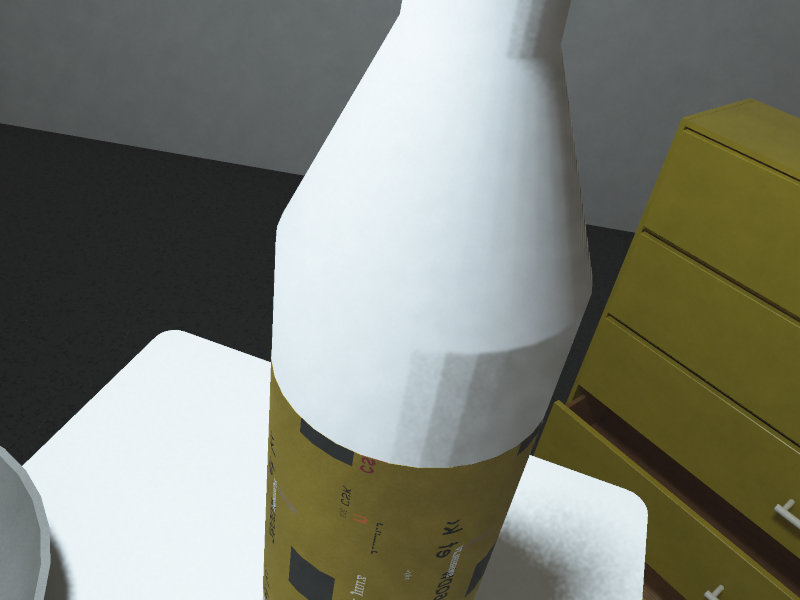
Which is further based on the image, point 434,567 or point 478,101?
point 434,567

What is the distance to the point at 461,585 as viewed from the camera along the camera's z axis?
0.204 metres

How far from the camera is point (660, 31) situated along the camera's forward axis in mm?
2041

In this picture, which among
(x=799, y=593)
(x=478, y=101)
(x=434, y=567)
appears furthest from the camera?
(x=799, y=593)

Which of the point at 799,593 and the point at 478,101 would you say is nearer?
the point at 478,101

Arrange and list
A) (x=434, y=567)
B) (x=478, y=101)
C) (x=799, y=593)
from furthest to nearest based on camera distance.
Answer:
(x=799, y=593)
(x=434, y=567)
(x=478, y=101)

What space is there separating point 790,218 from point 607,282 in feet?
4.247

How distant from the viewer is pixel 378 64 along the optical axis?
13.6 centimetres

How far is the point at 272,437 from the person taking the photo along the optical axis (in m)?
0.189

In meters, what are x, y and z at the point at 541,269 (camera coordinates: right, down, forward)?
(0.028, -0.006, 0.139)

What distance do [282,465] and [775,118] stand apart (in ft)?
3.483

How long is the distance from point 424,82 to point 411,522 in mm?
105

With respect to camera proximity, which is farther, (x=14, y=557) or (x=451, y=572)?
(x=14, y=557)

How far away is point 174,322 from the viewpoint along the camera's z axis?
1.747 m

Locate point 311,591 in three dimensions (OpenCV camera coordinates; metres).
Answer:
(-0.026, 0.085, 0.202)

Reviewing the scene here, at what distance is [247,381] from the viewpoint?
14.93 inches

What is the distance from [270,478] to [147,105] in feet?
7.851

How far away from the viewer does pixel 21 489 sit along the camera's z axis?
26.3 centimetres

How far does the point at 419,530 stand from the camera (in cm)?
17.4

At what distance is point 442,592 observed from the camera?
7.83 inches

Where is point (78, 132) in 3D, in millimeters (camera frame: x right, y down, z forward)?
(-1119, -583, 2424)

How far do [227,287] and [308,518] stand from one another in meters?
1.762

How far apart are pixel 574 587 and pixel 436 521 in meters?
0.168
